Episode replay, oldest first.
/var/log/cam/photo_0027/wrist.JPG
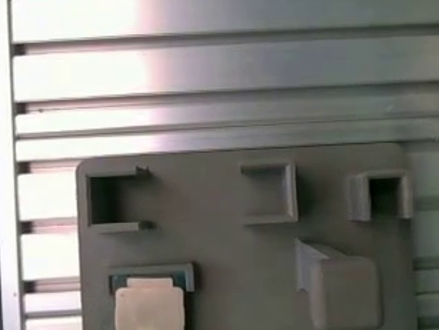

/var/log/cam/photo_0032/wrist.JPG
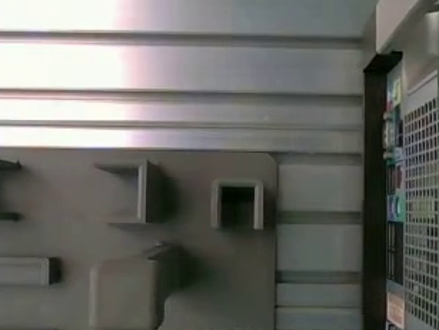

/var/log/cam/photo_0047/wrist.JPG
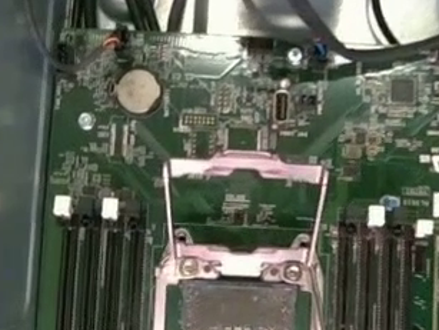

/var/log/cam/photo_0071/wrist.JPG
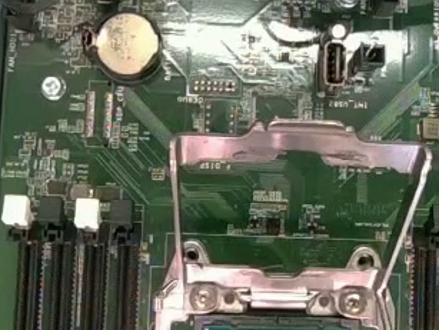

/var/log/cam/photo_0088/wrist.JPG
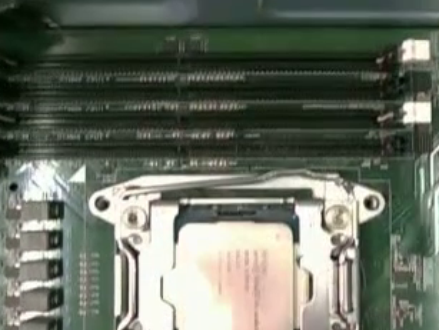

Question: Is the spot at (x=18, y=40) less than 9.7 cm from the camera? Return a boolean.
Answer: False

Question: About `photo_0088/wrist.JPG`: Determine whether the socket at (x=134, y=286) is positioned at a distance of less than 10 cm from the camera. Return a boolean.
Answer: False

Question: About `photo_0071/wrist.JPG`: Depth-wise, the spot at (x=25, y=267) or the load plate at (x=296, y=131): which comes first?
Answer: I'd say the load plate at (x=296, y=131).

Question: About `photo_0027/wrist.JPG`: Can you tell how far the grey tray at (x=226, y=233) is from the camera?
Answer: 37.2 cm.

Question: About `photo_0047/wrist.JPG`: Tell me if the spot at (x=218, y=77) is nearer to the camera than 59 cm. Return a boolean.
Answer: True

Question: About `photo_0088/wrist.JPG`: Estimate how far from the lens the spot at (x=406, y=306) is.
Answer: It's about 19.2 cm away.

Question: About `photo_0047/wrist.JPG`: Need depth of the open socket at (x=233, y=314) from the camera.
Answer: 25.2 cm or so.

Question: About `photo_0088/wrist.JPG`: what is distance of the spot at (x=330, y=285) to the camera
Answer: Somewhere near 18.8 cm.

